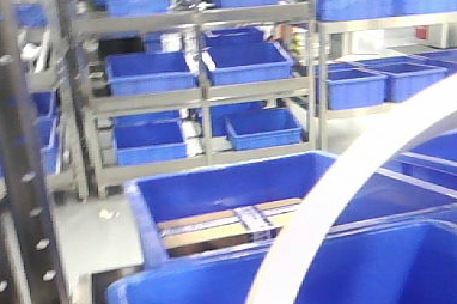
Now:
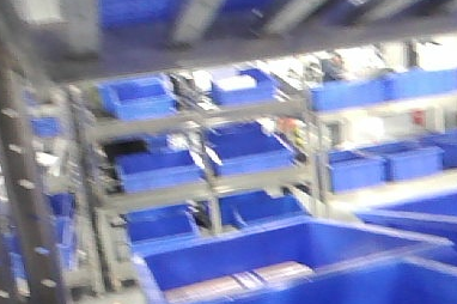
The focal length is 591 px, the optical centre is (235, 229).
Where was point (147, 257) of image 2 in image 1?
[140, 183]
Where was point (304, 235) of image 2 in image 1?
[309, 168]
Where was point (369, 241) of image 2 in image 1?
[384, 186]
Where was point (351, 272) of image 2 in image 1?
[372, 234]
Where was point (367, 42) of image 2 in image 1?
out of view
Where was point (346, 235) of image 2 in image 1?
hidden
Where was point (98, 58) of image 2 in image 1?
out of view
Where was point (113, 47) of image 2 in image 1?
out of view
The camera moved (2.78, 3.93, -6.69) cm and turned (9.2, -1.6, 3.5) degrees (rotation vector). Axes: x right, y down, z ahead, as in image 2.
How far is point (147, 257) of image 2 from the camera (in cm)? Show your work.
In image 1: (140, 183)
Lens distortion: small
Without the rotation = (140, 183) rotated by (-9.2, 1.6, -3.5) degrees = (157, 283)
Disparity in y = 283 - 257 = 26 px
Pixels from centre = 283 - 229 = 54 px
Depth = (focal length * move down - pixels from centre * move ahead) / disparity = (591 * 3.93 - 54 * (-6.69)) / 26 = (2322.63 - (-361.26)) / 26 = 2683.89 / 26 = 103.2 cm
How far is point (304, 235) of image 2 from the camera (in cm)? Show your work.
In image 1: (309, 168)
Lens distortion: small
Without the rotation = (309, 168) rotated by (-9.2, 1.6, -3.5) degrees = (325, 258)
Disparity in y = 258 - 235 = 23 px
Pixels from centre = 258 - 229 = 29 px
Depth = (focal length * move down - pixels from centre * move ahead) / disparity = (591 * 3.93 - 29 * (-6.69)) / 23 = (2322.63 - (-194.01)) / 23 = 2516.64 / 23 = 109.4 cm
